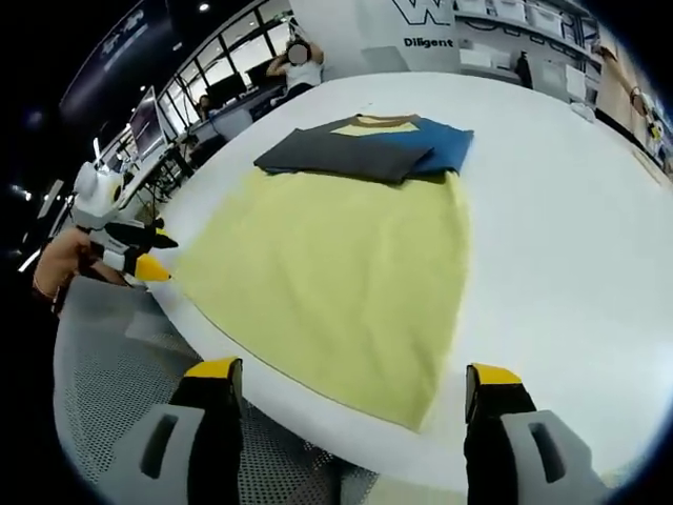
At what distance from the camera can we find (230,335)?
0.194 metres

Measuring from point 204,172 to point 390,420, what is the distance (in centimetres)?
84.9

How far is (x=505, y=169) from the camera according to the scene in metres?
0.250

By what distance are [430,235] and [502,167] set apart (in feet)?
0.647

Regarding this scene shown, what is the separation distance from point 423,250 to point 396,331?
0.081m

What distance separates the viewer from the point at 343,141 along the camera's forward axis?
1.281 ft

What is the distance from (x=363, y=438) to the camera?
0.118 metres

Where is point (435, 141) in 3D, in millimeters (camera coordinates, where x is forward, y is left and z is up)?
(319, -150, 209)

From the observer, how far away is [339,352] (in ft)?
0.529

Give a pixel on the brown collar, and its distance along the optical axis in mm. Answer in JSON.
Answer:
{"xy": [386, 120], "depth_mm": 425}

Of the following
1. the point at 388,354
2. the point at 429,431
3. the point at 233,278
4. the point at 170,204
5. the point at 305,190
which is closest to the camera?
the point at 429,431

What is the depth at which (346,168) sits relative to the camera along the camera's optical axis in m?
0.313

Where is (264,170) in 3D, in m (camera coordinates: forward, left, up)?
(0.414, 0.177, 0.194)

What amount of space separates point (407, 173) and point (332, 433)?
29.8 cm

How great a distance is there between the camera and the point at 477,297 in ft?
0.523

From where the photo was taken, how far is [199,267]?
0.276 m

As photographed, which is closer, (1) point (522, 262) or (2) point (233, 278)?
(1) point (522, 262)

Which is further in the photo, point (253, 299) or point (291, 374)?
point (253, 299)
